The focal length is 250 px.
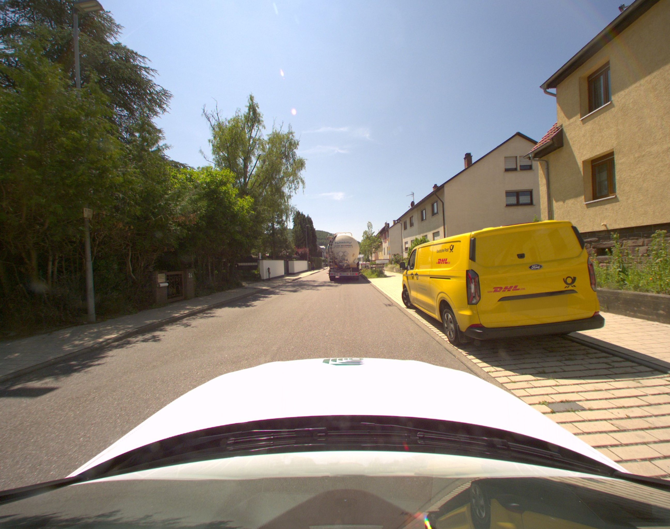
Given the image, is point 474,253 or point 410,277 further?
point 410,277

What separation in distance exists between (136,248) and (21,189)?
2753 mm

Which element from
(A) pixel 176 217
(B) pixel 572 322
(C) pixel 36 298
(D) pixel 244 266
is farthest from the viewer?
(D) pixel 244 266

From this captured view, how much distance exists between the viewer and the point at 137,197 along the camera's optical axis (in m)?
7.08

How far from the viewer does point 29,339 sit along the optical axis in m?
5.12

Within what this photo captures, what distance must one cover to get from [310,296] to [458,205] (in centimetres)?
1572

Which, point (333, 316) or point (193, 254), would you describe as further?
point (193, 254)

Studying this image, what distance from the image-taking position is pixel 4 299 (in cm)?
594

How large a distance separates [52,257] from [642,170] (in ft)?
51.7

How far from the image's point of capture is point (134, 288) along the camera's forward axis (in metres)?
8.35

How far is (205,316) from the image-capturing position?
7599 mm

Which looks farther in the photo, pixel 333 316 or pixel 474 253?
pixel 333 316

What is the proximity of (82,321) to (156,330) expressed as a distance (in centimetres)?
211

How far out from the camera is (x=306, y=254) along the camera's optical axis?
4585 cm

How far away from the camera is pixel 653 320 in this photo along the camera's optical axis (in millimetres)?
4588

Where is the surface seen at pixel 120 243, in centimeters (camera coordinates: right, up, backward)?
(-635, 54, -726)

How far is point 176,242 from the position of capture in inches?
361

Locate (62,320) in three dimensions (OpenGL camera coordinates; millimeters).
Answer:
(-6720, -1381, -6089)

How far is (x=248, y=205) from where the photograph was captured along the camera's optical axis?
13807mm

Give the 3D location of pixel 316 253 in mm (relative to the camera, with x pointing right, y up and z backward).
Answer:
(-5715, 2493, -62821)

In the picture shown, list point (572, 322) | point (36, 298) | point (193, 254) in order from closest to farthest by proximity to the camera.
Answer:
point (572, 322) → point (36, 298) → point (193, 254)

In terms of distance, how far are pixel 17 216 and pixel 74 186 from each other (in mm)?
1092

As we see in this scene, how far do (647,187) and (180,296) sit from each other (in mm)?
15837
